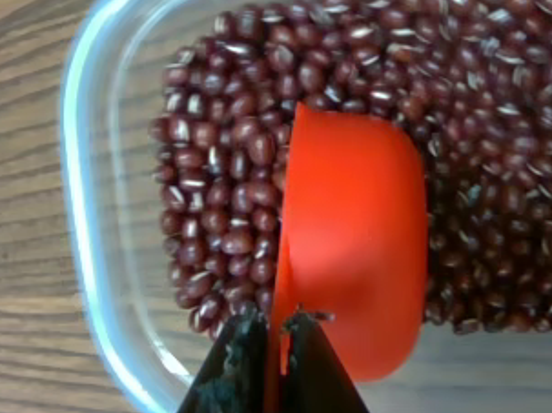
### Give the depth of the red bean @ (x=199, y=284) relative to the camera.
15.6 centimetres

